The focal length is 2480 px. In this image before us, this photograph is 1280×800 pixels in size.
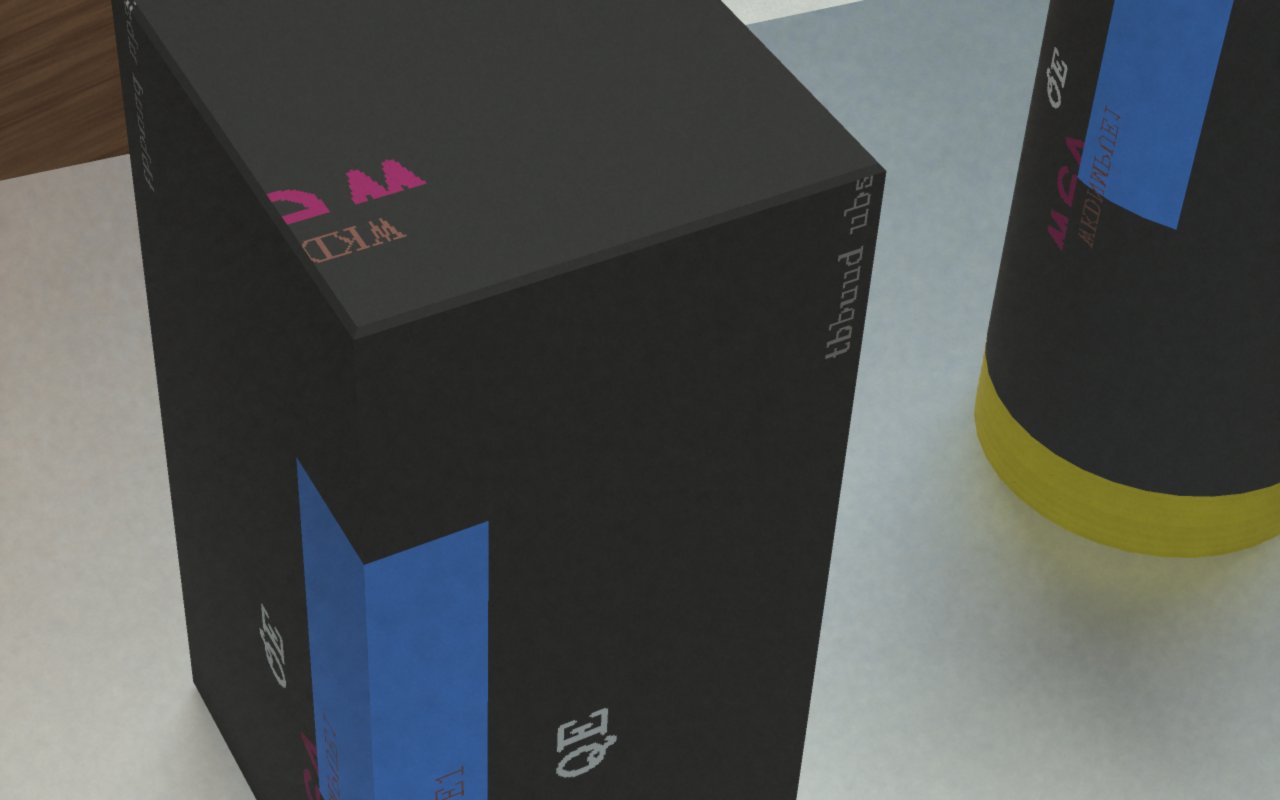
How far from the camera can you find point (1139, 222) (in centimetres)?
37.9

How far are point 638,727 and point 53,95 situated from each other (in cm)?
65.1

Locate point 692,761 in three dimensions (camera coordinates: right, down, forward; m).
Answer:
(0.007, 0.049, 0.339)

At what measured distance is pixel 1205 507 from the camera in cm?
41.4

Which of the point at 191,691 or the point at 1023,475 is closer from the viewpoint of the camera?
the point at 191,691

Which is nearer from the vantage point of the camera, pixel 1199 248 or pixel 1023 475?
pixel 1199 248

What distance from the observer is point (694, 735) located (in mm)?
335

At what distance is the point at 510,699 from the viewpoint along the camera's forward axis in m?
0.309

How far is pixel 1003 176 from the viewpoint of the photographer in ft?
1.630

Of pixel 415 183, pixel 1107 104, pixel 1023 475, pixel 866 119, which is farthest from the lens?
pixel 866 119

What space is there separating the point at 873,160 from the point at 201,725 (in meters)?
0.162

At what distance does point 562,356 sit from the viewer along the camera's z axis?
0.897 feet

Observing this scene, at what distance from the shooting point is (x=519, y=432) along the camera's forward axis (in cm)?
27.8

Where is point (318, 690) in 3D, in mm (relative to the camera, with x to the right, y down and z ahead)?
(-41, 37, 317)

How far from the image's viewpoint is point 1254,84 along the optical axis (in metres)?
0.355

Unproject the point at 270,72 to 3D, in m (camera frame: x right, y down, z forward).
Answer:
(-0.043, -0.038, 0.287)

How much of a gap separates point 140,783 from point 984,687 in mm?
134

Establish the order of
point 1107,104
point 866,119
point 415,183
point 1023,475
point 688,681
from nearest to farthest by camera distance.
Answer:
point 415,183 → point 688,681 → point 1107,104 → point 1023,475 → point 866,119

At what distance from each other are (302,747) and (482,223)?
0.098 metres

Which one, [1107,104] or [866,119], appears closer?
[1107,104]

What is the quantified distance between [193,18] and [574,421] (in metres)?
0.067

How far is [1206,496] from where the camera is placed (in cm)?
41.2

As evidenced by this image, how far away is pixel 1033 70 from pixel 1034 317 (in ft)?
0.427
